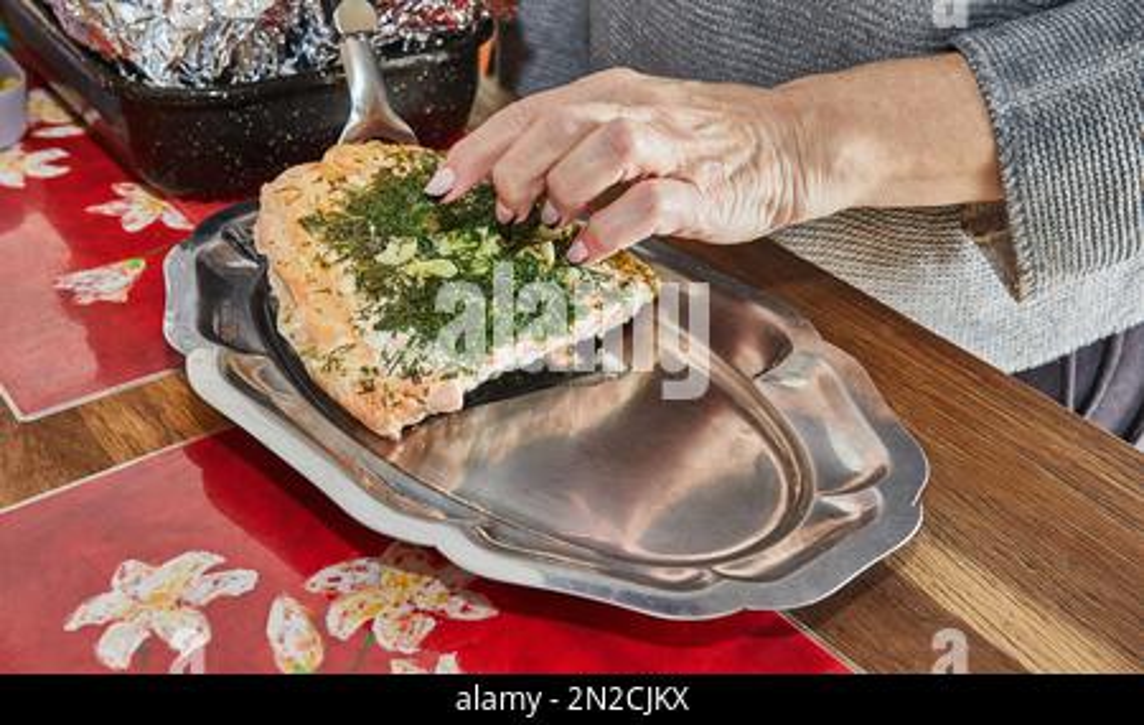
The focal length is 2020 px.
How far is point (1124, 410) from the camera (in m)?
1.235
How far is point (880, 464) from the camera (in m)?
0.951
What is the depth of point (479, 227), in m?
1.045
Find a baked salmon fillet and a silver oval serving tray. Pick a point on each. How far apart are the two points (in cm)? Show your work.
Baked salmon fillet: pixel (423, 286), depth ≈ 100.3 cm
Silver oval serving tray: pixel (593, 448), depth ≈ 97.1 cm
Offset across the image ≈ 11.6 cm
Depth offset = 100.3 - 97.1 = 3.2 cm
Distance = sqrt(offset across the image^2 + depth offset^2) = sqrt(11.6^2 + 3.2^2) = 12.0 cm
